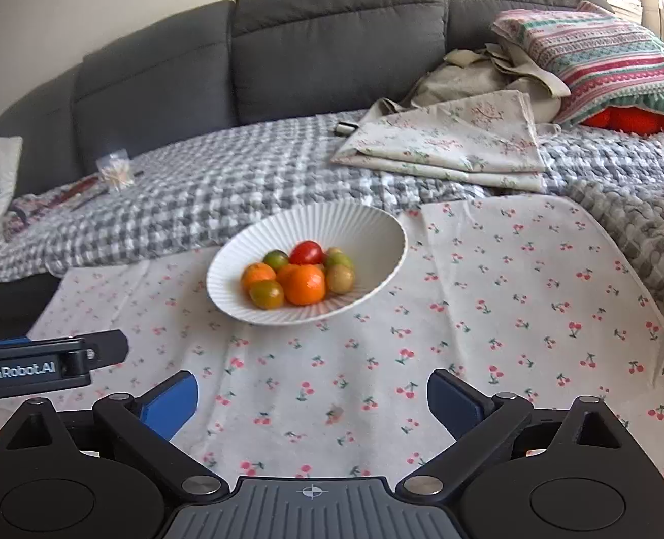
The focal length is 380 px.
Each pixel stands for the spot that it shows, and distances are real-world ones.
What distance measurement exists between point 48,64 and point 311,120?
1204mm

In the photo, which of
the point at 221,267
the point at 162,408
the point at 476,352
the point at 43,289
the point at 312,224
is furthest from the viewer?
the point at 43,289

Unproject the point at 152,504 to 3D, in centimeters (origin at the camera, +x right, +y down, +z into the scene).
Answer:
(-2.8, 3.7, 4.7)

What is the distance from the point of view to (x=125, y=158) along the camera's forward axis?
2.320 feet

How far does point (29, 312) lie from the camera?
63.6cm

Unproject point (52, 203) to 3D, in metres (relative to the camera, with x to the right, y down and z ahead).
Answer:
(-0.814, -0.204, 0.878)

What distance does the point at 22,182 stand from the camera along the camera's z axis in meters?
1.011

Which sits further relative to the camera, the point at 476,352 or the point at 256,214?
the point at 256,214

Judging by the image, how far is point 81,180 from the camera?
3.257 ft

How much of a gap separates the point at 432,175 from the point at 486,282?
0.196m

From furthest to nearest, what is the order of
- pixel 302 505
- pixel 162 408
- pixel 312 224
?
pixel 312 224, pixel 162 408, pixel 302 505

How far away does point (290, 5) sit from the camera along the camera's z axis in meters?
0.845

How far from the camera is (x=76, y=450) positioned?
0.056m

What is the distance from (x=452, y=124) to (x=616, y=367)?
1.574 feet

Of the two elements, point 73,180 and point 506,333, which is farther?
point 73,180

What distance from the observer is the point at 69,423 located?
70mm

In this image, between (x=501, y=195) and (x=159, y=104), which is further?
(x=159, y=104)

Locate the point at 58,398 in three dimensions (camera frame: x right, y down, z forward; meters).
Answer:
(-0.309, 0.144, 0.329)

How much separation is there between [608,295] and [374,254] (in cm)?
24.7

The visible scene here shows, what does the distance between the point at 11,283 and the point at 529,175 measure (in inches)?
38.80

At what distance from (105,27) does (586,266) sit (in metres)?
1.569

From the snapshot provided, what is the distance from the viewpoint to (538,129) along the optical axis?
51.8 centimetres

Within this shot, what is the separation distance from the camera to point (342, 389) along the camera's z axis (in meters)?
0.296
